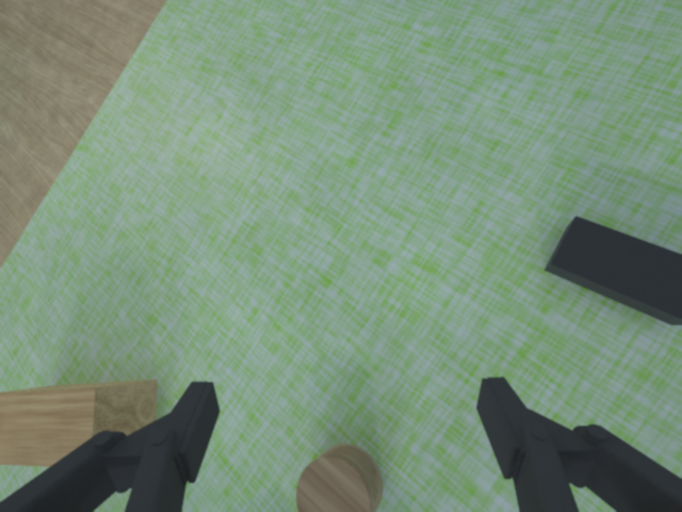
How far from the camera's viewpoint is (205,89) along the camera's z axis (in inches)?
11.41

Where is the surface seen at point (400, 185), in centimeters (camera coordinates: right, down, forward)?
(3.5, -4.2, 22.0)

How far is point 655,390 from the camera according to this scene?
16.2cm

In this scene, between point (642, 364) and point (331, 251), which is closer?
point (642, 364)

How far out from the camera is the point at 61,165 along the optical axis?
1342 mm

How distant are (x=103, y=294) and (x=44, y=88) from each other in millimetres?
1688

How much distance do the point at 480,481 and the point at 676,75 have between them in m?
0.218

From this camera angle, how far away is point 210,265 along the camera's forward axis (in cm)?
25.7

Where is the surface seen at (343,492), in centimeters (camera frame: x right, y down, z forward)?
(0.1, 11.1, 17.6)

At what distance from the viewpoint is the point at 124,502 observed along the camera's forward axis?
0.803ft

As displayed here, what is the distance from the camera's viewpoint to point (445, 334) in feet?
0.643

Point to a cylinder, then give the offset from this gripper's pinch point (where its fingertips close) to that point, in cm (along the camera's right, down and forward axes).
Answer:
[340, 482], offset (-0.2, 6.1, 5.3)

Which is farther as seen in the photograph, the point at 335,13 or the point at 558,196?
the point at 335,13

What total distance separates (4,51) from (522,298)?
230.4 cm

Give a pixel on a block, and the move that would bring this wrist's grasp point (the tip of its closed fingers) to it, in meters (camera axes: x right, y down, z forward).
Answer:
(620, 269), offset (0.117, -0.040, 0.035)

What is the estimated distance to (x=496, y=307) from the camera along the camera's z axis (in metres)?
0.190

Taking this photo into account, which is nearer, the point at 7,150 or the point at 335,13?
the point at 335,13

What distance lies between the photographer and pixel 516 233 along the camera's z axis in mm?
193

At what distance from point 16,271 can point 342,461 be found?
1.091 feet
